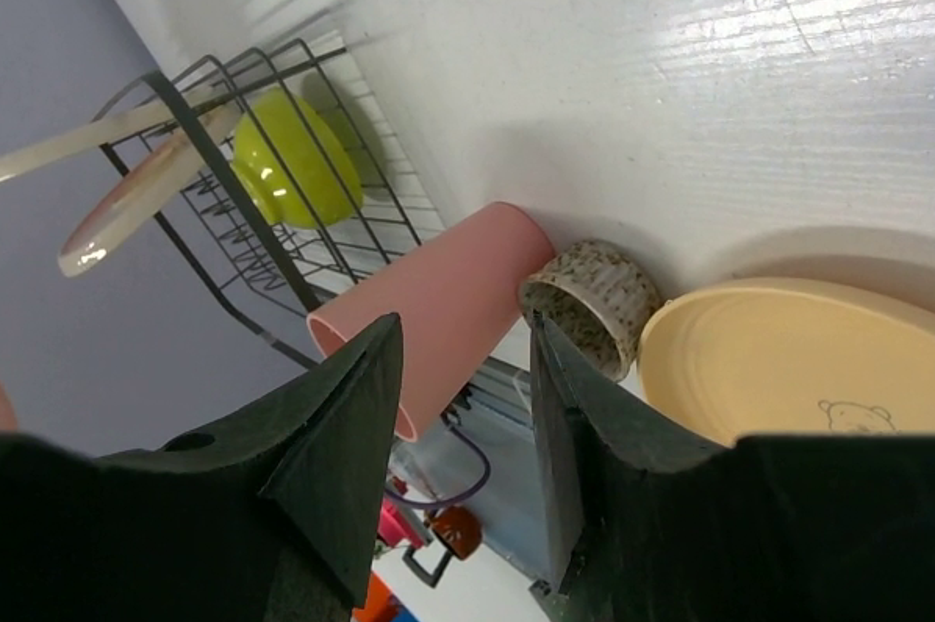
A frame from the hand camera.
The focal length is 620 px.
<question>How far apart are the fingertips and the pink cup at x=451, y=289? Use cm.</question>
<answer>17 cm</answer>
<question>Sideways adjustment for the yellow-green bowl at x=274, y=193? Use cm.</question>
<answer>14 cm to the left</answer>
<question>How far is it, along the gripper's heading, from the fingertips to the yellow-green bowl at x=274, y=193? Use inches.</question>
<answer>8 in</answer>
